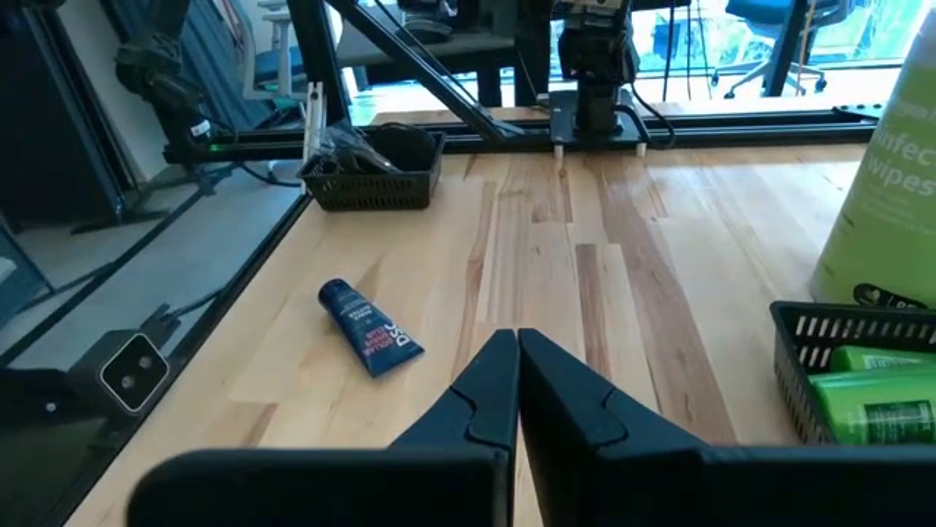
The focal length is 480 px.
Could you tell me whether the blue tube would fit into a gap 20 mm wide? No
